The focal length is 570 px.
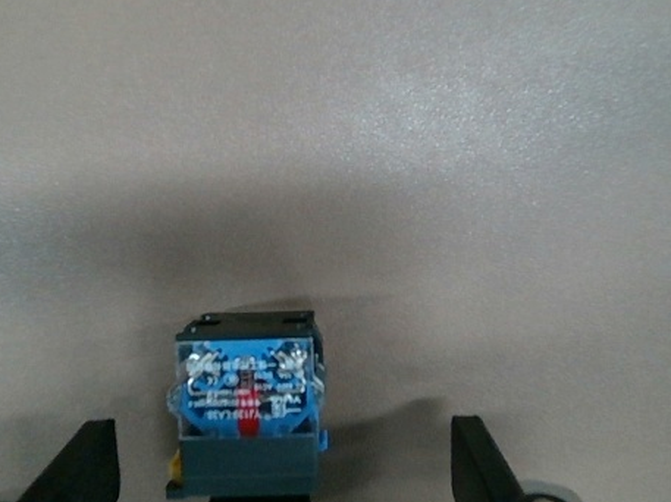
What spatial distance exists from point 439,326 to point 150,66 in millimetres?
107

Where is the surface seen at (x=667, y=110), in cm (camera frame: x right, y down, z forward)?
(9.0, -3.8, 15.3)

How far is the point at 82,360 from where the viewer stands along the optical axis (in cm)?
16.0

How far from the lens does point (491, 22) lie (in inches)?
5.90

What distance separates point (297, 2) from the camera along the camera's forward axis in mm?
148

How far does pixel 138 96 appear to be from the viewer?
151 millimetres

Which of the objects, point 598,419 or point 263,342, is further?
point 598,419

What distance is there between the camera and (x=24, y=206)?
0.507 ft

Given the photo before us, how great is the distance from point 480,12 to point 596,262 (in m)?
0.075

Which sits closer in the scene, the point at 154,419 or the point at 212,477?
the point at 212,477

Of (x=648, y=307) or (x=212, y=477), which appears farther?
(x=648, y=307)

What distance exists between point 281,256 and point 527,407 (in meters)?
0.082

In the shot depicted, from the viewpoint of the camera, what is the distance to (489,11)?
0.490ft

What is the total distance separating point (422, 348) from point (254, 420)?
0.052 m

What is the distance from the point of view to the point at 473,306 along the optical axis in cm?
16.0

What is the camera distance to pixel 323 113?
6.00 inches

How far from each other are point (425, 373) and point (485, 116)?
7.3 cm

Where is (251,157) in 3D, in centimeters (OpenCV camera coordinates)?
(-2.3, -2.6, 15.4)

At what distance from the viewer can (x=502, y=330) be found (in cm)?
16.1

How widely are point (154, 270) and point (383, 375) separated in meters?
0.070

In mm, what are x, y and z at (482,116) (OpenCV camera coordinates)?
(40, -37, 153)
